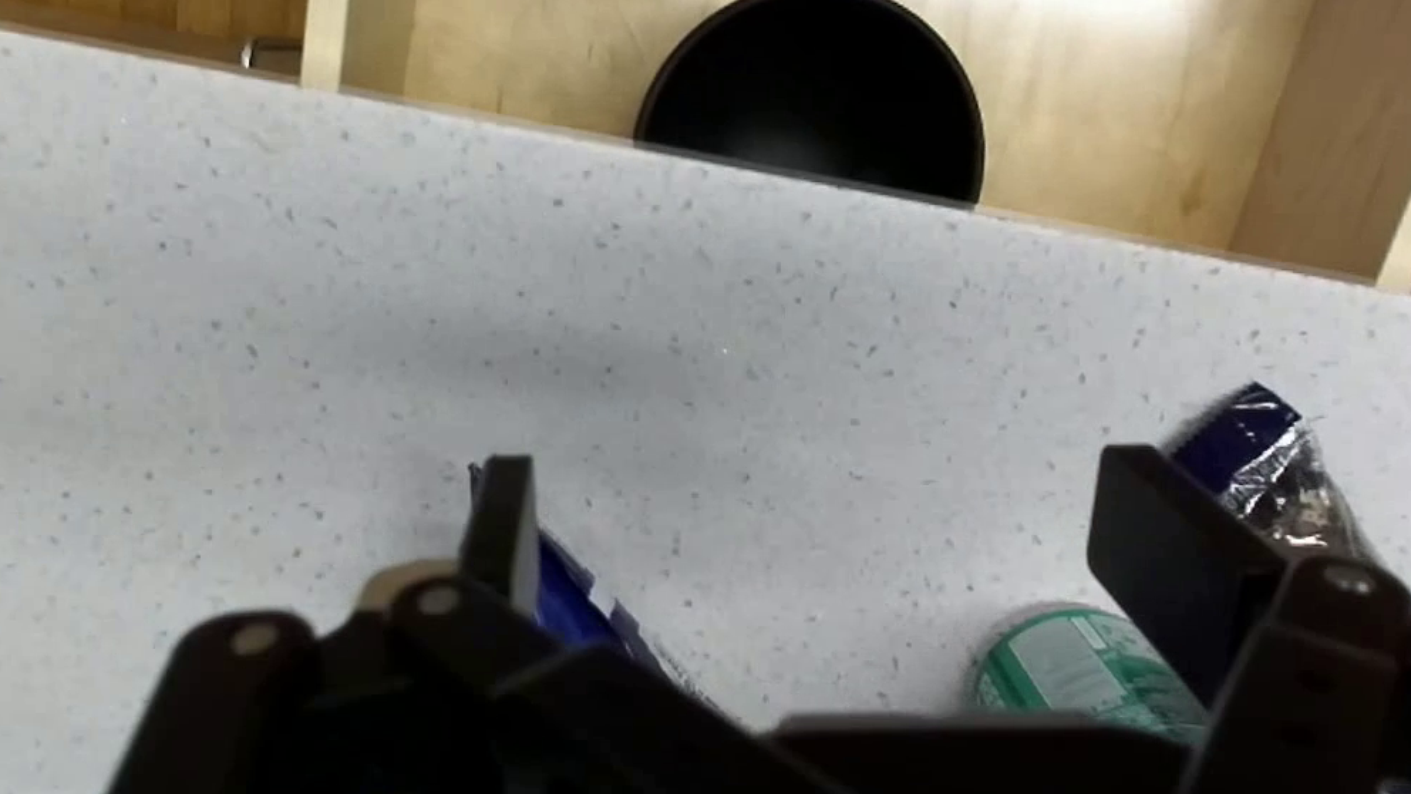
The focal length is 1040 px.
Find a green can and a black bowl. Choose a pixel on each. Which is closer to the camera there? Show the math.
Green can: at (1068, 659), depth ≈ 28.9 cm
Black bowl: at (810, 86), depth ≈ 37.2 cm
Depths: 28.9 < 37.2
Closer: green can
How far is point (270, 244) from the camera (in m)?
0.280
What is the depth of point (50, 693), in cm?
32.1
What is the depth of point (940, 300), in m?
0.283
